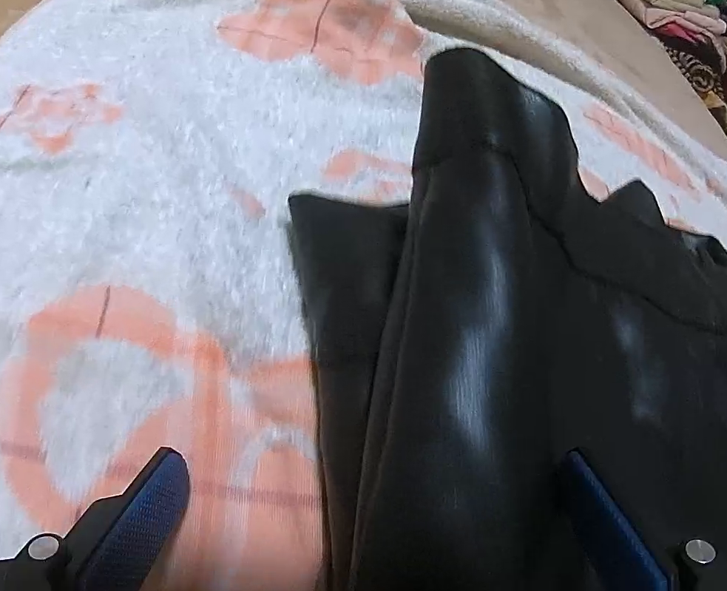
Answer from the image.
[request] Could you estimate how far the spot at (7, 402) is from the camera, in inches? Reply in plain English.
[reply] Relative to the camera, the spot at (7, 402) sits at a depth of 4.0 in.
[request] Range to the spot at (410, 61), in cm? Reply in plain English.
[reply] The distance from the camera to the spot at (410, 61) is 26.2 cm.
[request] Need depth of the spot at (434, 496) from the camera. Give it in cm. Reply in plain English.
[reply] In this image, the depth of the spot at (434, 496) is roughly 8.7 cm.
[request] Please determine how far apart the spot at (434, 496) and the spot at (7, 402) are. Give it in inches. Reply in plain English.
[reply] The 3D distance between the spot at (434, 496) and the spot at (7, 402) comes to 4.8 in.
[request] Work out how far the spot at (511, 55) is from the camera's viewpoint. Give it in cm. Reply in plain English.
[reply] From the lens, the spot at (511, 55) is about 34.6 cm away.
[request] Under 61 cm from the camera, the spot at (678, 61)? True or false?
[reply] false
